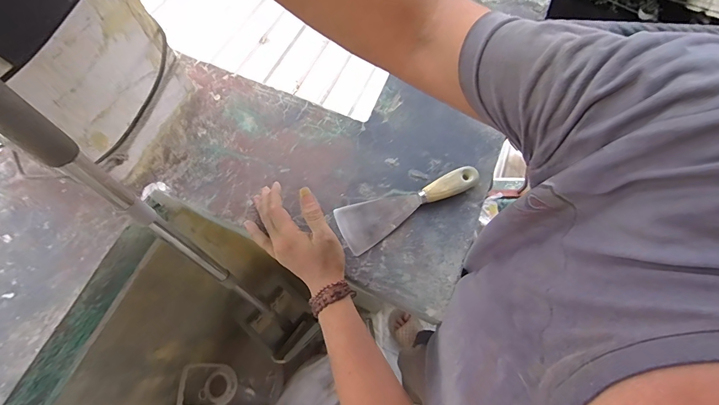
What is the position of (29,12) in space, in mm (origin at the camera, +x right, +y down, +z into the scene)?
(-283, -163, 306)

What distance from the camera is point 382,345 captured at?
1.294 m

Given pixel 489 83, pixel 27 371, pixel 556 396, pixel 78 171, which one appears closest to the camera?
pixel 556 396

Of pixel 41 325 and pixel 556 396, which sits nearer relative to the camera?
pixel 556 396

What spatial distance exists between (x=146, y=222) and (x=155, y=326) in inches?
16.99

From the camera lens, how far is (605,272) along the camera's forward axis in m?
0.214

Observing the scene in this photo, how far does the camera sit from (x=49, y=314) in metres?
0.432

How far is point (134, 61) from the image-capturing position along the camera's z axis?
1.416 feet

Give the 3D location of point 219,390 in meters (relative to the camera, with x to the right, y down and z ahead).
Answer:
(-0.327, 0.441, 0.837)

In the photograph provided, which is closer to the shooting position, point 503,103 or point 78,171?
point 503,103

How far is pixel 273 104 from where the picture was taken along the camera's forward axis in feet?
1.759

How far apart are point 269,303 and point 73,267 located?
0.598 meters

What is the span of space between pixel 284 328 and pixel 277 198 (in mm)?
679

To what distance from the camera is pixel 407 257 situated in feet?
1.536

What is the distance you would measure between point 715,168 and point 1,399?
656 mm

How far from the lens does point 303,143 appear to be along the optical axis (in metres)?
0.517

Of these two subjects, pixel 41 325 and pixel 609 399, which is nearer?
pixel 609 399

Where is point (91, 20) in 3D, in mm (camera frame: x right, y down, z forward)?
(-274, -185, 365)

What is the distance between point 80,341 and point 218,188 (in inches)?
10.53

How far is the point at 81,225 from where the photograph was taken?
468 mm

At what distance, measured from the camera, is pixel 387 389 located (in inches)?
15.02

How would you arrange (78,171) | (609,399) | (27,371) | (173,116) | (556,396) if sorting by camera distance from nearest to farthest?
(609,399) → (556,396) → (78,171) → (27,371) → (173,116)

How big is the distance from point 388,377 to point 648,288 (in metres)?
0.279
